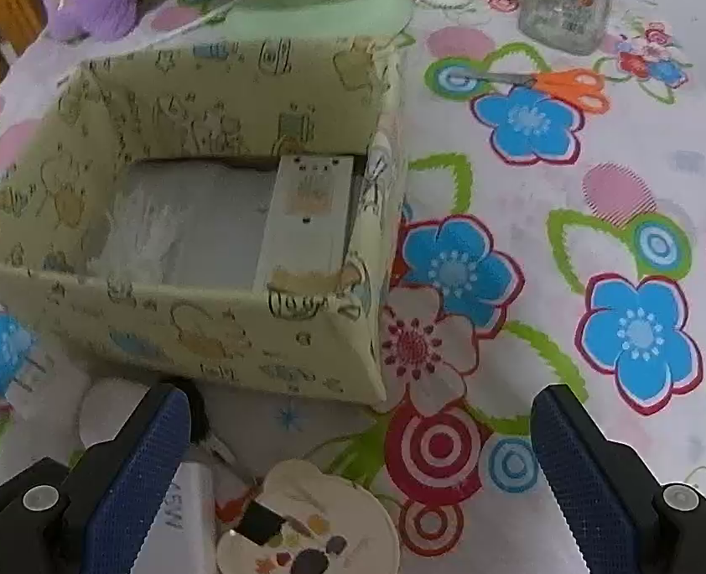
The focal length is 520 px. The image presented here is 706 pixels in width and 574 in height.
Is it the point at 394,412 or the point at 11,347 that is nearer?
the point at 394,412

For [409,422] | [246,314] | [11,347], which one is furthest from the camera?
[11,347]

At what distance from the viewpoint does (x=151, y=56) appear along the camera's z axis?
259 mm

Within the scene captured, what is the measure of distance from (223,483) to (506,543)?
0.14 meters

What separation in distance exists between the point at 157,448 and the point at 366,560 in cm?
14.8

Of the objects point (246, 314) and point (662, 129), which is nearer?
point (246, 314)

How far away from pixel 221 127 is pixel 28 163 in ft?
0.39

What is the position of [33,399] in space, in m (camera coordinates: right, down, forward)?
(-0.158, 0.058, 0.217)

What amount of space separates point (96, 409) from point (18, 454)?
0.07m

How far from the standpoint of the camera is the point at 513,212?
301mm

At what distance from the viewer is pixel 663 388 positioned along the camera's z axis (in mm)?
237

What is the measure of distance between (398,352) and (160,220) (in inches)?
6.27

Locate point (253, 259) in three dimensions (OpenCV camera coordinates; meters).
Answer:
(-0.056, -0.015, 0.289)

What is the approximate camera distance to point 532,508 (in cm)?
21.7

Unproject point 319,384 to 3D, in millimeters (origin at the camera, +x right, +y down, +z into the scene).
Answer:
(-15, 42, 219)

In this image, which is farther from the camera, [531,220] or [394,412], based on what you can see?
[531,220]

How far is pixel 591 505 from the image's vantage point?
8.1 centimetres

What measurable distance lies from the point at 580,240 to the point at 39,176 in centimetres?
31.2

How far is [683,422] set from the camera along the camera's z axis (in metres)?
0.23

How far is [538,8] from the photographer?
35.9cm

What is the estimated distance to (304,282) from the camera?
0.831 ft

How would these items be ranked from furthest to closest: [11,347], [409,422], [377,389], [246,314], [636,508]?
[11,347]
[409,422]
[377,389]
[246,314]
[636,508]

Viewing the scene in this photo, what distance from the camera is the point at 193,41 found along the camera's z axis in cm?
43.1
